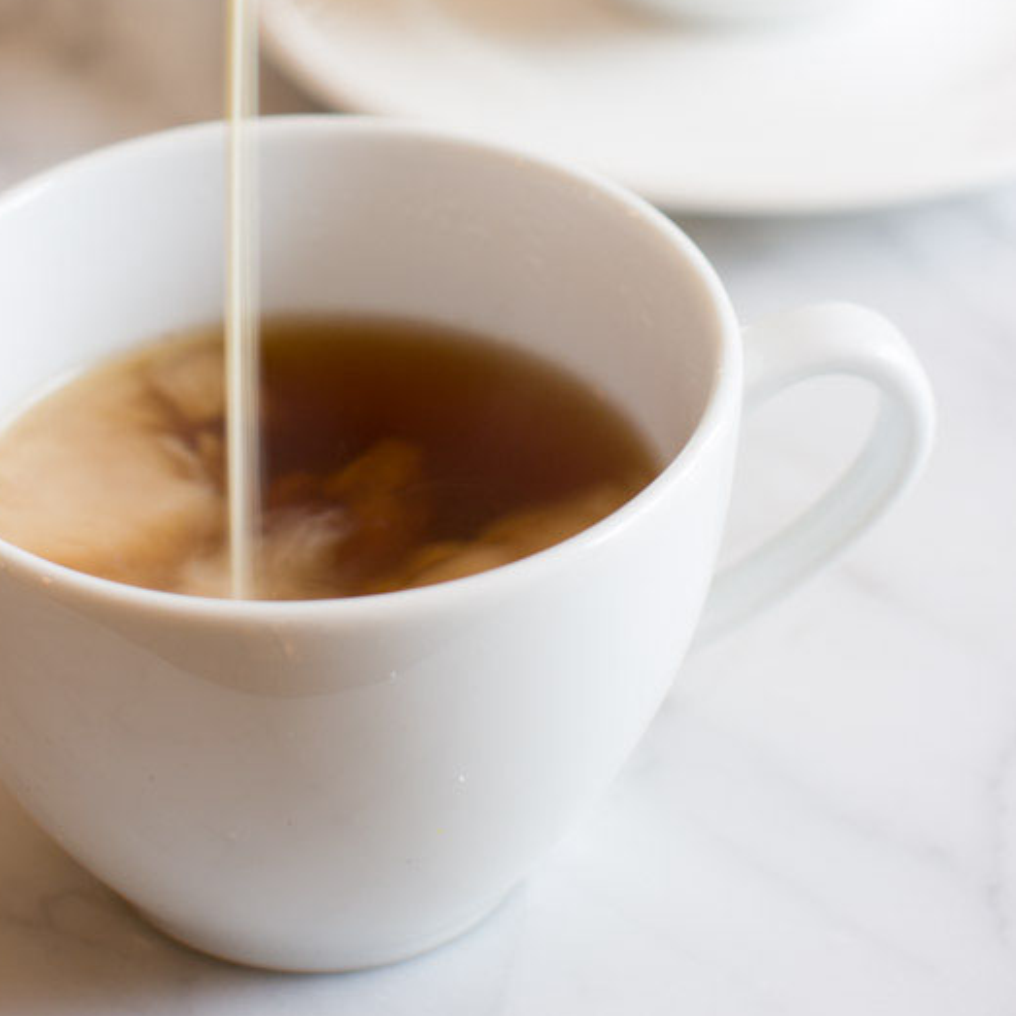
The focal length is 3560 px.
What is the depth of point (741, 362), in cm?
37.5
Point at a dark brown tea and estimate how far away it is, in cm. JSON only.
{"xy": [329, 457], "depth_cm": 42.5}
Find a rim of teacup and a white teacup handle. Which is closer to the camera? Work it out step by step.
Rim of teacup: pixel (286, 605), depth ≈ 34.2 cm
White teacup handle: pixel (869, 469), depth ≈ 39.4 cm
Comparison: 34.2 < 39.4
Answer: rim of teacup
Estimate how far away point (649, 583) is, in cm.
35.6
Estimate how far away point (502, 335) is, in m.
0.429
